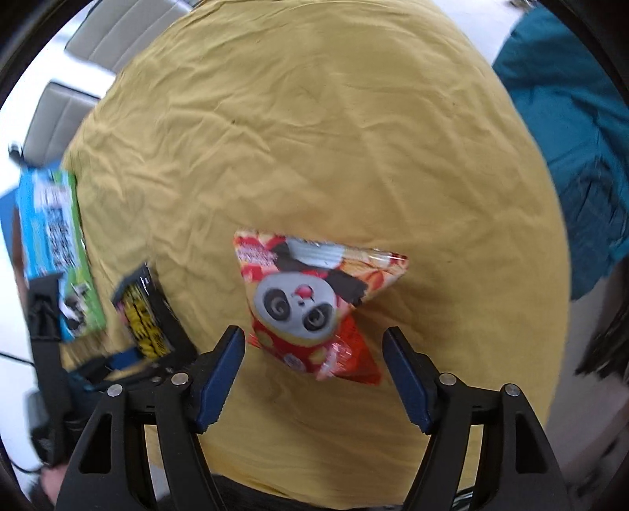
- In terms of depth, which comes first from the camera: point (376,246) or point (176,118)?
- Point (376,246).
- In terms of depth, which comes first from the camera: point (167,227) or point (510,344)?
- Point (510,344).
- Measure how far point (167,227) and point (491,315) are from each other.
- 25.3 cm.
